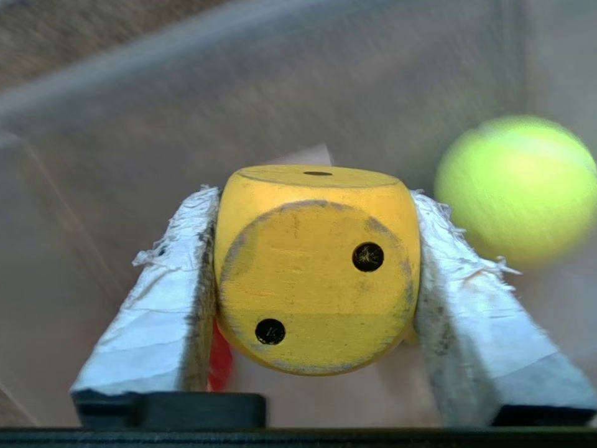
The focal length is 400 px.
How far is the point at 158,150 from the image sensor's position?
0.617 feet

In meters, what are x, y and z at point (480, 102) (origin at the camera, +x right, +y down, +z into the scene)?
(0.092, -0.061, 0.209)

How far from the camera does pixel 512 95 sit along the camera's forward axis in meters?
0.21

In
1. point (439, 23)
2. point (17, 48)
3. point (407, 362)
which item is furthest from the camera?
point (407, 362)

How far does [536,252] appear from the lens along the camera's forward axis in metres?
0.18

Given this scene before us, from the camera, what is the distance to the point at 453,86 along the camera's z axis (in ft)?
0.67

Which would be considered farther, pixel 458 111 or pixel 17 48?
pixel 458 111

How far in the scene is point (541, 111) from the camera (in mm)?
217

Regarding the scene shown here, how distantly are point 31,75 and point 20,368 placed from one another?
166 millimetres

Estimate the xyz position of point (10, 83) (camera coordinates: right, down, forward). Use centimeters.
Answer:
(-12.4, -6.1, 16.6)

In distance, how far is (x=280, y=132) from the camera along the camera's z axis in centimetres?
19.6

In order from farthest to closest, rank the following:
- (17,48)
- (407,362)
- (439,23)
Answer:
1. (407,362)
2. (439,23)
3. (17,48)

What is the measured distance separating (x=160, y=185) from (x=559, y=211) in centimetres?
17.8

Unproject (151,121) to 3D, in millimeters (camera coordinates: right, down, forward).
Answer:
(-68, -47, 182)

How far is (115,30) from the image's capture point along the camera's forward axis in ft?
0.54

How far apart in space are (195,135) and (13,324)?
0.15m

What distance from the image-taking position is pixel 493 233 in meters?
0.18

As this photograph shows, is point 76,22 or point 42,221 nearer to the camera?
point 76,22

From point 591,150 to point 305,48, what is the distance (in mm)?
174

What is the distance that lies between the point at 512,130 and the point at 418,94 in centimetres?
4.8

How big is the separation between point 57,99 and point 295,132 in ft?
0.35

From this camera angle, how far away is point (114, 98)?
0.17 m

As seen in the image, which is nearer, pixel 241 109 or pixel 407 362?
pixel 241 109
